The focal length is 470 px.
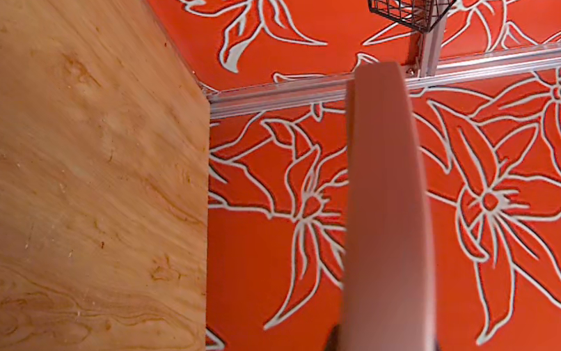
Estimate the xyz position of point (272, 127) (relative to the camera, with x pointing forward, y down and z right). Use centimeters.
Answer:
(87.9, -8.6, -0.9)

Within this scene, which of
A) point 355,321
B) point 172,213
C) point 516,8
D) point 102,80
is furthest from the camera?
point 516,8

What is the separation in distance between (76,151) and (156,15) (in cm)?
29.1

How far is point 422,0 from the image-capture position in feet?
2.08

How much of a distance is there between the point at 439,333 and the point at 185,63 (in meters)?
0.55

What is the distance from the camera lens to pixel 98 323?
45.4cm

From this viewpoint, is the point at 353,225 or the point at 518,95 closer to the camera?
the point at 353,225

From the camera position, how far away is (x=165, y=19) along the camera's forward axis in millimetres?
681

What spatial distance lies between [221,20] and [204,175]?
0.22 metres

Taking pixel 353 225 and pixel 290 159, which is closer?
pixel 353 225

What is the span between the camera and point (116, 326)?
483 millimetres

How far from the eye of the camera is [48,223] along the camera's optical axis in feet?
1.30

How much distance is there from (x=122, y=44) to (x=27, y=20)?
0.15m

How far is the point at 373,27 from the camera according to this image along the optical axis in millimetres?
721

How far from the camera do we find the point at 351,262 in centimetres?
6.6

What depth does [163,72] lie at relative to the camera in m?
0.63

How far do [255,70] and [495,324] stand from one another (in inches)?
21.29

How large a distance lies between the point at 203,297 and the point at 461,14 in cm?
55.0

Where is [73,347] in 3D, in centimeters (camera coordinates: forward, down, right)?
(41.8, 11.4, -14.8)

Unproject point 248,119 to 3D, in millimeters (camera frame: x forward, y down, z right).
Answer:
(893, -102, -54)

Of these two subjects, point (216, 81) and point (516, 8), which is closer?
point (516, 8)

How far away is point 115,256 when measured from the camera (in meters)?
0.48

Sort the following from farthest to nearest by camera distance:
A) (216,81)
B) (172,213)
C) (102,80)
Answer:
(216,81)
(172,213)
(102,80)
